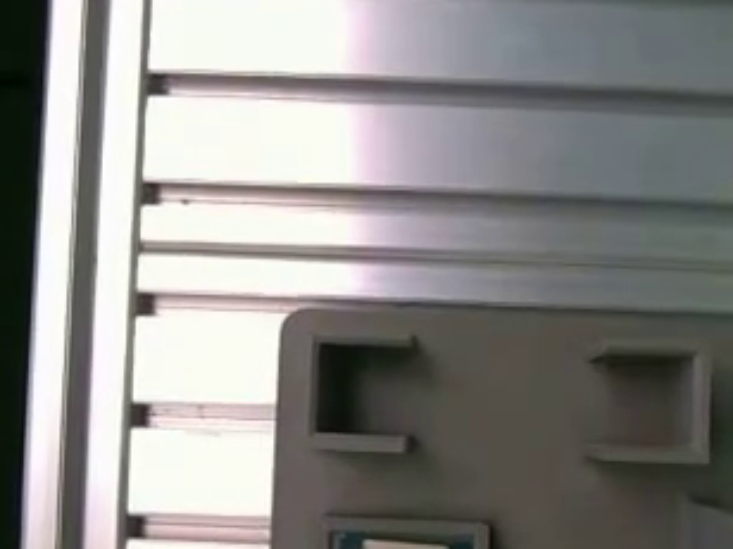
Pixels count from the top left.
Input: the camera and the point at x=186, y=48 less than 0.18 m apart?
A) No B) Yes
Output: A
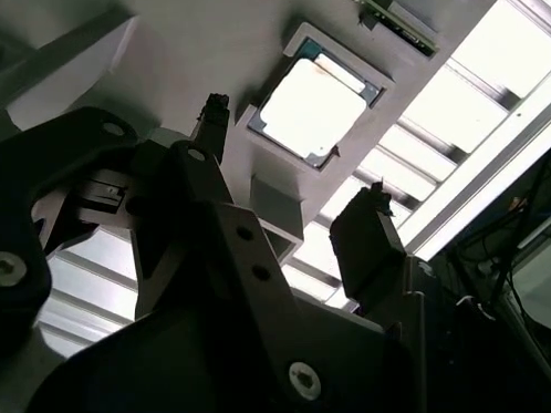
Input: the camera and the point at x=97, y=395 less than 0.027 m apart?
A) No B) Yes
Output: A
